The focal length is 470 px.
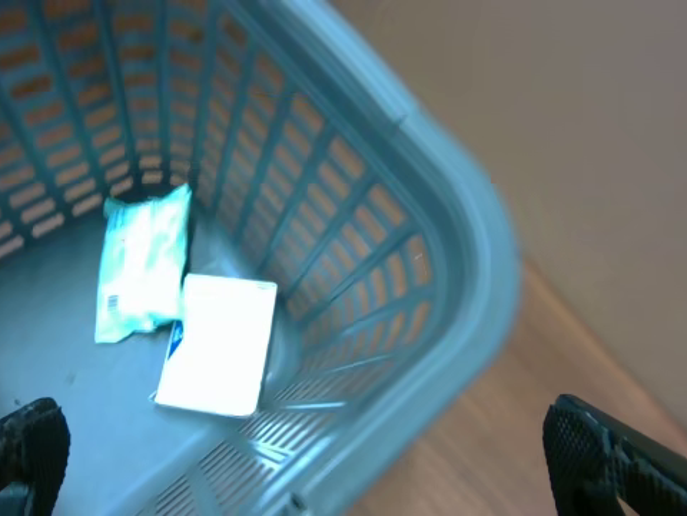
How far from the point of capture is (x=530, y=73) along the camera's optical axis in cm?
45.1

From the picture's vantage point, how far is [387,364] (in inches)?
8.30

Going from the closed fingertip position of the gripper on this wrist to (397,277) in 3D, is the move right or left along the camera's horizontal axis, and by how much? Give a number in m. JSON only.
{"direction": "right", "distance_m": 0.038}

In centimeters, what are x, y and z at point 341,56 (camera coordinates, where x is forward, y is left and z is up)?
(23.1, 0.1, 10.0)

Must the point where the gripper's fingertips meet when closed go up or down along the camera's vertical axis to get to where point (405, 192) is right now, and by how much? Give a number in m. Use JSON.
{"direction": "up", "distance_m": 0.067}

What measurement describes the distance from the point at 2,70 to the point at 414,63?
1.381 feet

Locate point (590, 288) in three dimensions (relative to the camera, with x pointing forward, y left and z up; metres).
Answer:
(0.539, -0.275, -0.035)

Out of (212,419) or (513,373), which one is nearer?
(212,419)

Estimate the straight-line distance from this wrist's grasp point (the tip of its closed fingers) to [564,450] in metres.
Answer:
0.049

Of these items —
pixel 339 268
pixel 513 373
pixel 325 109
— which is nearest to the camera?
pixel 325 109

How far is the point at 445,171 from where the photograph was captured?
0.220 m

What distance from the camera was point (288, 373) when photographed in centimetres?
39.1

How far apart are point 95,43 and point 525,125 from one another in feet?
1.308

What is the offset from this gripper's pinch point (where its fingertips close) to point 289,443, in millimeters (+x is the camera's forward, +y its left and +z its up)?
(111, 16, -49)

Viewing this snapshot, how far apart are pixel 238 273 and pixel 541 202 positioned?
0.337m

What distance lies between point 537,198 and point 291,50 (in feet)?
1.214

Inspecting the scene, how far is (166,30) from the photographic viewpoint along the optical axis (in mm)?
288

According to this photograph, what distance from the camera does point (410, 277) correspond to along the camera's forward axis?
255 mm

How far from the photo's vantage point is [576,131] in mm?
450

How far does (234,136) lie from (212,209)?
10.8cm

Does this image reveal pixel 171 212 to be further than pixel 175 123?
Yes

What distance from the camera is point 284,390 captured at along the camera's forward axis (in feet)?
1.191

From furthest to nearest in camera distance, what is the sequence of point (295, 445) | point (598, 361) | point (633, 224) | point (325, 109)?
point (598, 361), point (633, 224), point (325, 109), point (295, 445)

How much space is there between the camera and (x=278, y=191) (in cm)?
32.7

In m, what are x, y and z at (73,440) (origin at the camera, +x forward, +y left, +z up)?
(0.339, 0.207, -0.140)

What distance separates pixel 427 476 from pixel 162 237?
1.084 ft

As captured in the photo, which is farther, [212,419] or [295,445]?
[212,419]
